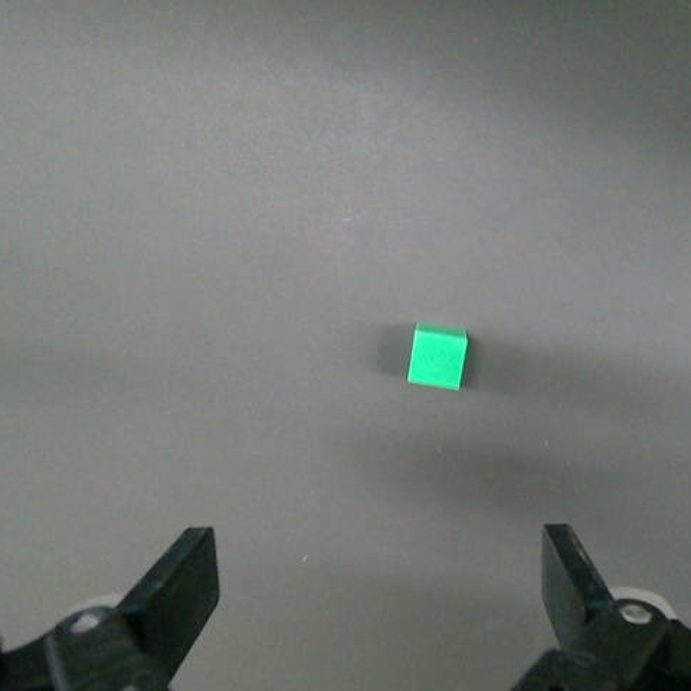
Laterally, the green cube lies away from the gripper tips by 1 inch to the right.
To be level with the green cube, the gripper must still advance 8 inches.
